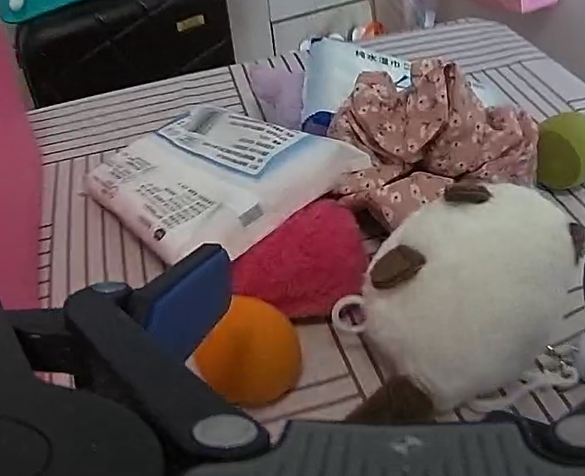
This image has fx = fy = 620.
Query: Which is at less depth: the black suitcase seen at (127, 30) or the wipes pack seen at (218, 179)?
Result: Looks like the wipes pack.
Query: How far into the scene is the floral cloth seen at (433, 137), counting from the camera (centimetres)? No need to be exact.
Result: Approximately 26 centimetres.
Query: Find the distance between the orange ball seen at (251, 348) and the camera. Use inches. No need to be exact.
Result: Around 9 inches.
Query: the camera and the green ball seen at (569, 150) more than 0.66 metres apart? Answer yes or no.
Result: No
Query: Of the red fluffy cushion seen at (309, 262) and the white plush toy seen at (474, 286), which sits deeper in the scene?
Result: The red fluffy cushion is further away.
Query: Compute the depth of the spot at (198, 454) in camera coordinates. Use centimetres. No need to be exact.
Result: 6 centimetres from the camera.
